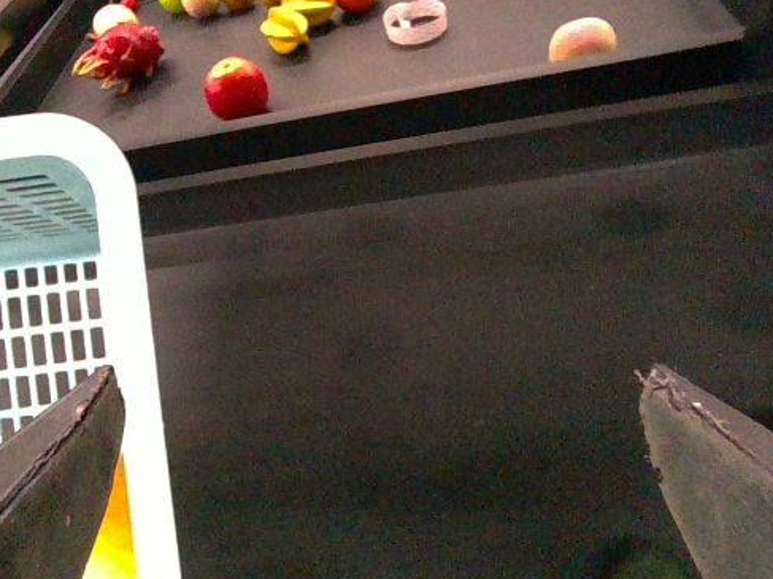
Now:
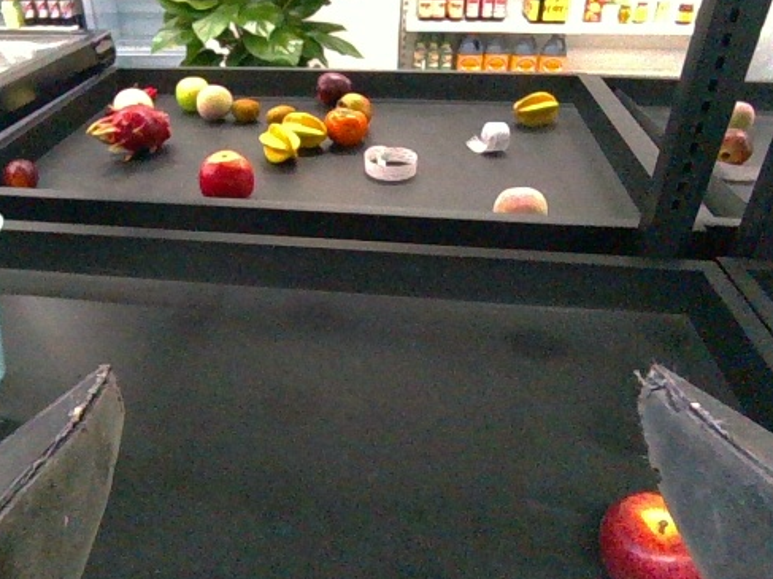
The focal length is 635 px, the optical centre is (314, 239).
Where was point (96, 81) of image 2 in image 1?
[68, 6]
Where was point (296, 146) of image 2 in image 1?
[304, 29]
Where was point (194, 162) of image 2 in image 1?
[197, 76]
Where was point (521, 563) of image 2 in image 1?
hidden
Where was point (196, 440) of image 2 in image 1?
[274, 418]
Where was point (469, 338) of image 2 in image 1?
[554, 227]
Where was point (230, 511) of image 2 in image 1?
[330, 497]
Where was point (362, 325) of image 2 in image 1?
[427, 238]
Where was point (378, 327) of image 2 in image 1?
[446, 236]
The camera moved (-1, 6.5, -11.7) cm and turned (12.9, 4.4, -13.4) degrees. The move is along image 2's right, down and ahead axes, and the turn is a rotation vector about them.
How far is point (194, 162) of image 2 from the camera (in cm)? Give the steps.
In image 1: (197, 76)
Lens distortion: small
Without the rotation = (197, 76) rotated by (-12.9, -4.4, 13.4) degrees = (175, 192)
Parallax in y = 192 - 162 = 30 px
Pixels from centre = 192 - 239 = -47 px
Depth = (focal length × move down - pixels from centre × move ahead) / parallax = (635 × 6.5 - (-47) × (-11.7)) / 30 = (4127.5 - 549.9) / 30 = 3577.6 / 30 = 119.3 cm
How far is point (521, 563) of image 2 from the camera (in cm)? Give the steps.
In image 1: hidden, so can't triangulate
Depth by eye ≈ 51.6 cm
